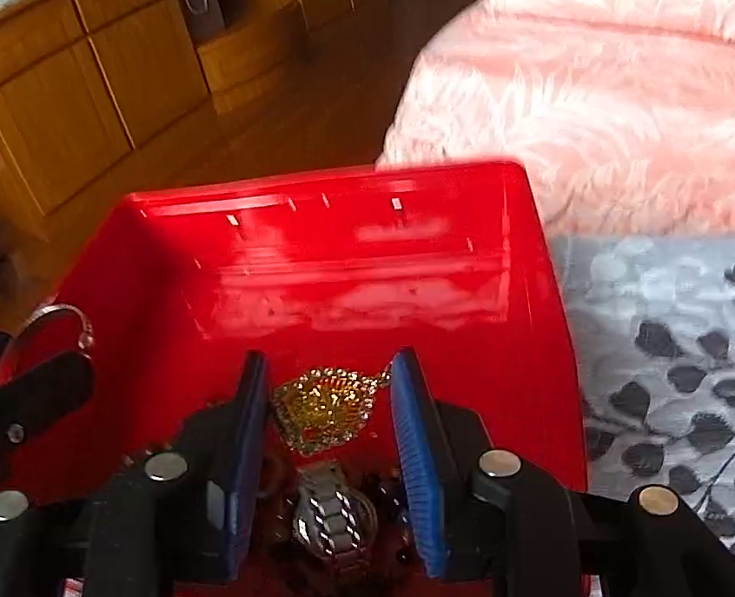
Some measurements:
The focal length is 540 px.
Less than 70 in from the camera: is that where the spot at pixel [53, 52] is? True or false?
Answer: True.
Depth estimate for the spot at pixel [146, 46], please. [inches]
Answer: The camera is 57.3 in from the spot at pixel [146, 46].
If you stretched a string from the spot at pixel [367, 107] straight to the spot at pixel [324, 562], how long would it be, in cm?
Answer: 165.1 cm or so.
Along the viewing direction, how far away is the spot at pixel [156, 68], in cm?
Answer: About 152.3 cm from the camera.
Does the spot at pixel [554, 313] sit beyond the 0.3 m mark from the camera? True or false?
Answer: False.
